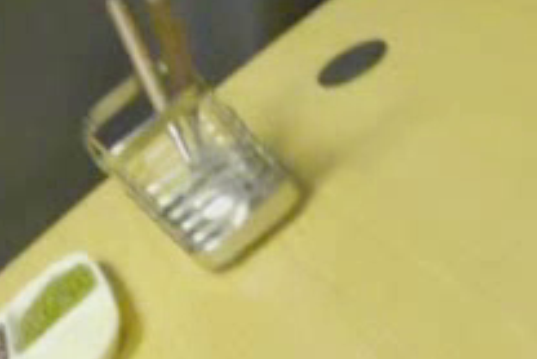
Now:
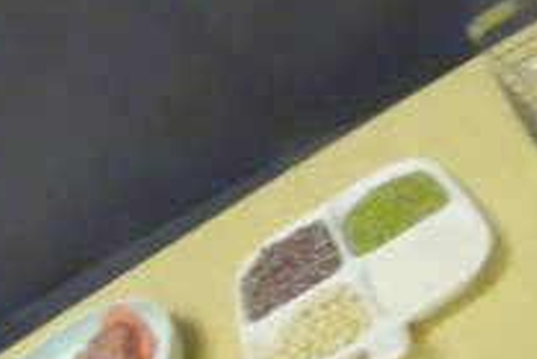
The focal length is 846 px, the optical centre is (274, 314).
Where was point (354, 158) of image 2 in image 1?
[37, 259]
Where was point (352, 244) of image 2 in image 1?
[18, 342]
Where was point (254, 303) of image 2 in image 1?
out of view
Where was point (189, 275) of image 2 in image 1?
out of view
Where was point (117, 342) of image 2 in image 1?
out of view
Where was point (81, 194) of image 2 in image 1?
out of view
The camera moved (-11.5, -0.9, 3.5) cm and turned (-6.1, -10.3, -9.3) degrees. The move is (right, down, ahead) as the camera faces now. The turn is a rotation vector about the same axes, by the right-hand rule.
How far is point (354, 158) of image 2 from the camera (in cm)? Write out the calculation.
In image 1: (37, 259)
Lens distortion: too large to triangulate
Depth by eye: about 66.5 cm
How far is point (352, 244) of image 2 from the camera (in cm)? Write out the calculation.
In image 1: (18, 342)
Lens distortion: too large to triangulate
Depth by eye: about 52.2 cm
